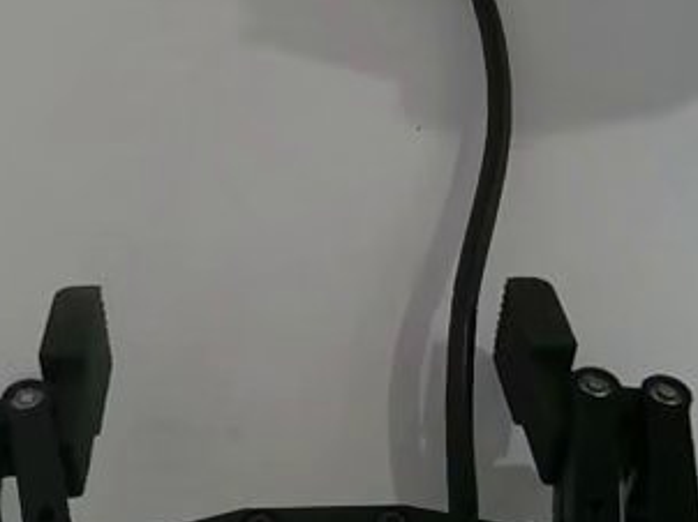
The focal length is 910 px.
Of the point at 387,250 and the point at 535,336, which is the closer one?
the point at 535,336

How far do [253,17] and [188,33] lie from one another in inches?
0.63

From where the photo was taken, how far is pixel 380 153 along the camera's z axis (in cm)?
20.1

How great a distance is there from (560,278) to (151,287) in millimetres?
84

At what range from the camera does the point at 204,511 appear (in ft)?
0.556

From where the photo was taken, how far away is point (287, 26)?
0.710 feet

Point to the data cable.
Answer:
(493, 162)

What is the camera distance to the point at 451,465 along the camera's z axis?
167 mm

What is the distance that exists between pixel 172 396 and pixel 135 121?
0.066m

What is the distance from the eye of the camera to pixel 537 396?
0.156 m

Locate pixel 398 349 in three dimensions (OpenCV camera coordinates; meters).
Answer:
(0.010, 0.018, 0.182)

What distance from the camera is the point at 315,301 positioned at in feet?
0.614

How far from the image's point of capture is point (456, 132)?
0.664ft

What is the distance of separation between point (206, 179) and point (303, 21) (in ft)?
0.155

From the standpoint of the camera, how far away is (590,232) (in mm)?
191

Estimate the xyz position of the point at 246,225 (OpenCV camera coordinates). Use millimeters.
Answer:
(-22, -8, 195)

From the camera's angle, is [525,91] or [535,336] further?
[525,91]
